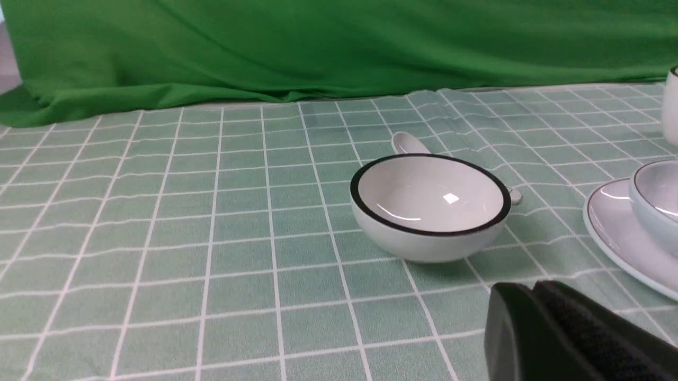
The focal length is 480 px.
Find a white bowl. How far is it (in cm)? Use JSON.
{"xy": [429, 201], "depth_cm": 37.6}
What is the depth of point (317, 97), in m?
0.625
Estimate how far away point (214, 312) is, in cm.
31.4
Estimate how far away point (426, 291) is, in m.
0.333
